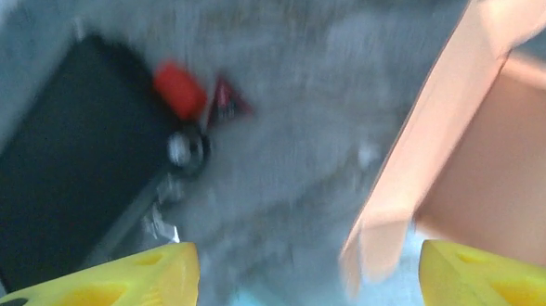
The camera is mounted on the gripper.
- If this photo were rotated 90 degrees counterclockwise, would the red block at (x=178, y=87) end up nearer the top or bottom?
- bottom
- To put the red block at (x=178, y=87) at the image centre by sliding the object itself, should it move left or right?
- right
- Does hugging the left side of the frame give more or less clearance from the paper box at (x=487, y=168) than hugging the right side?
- more
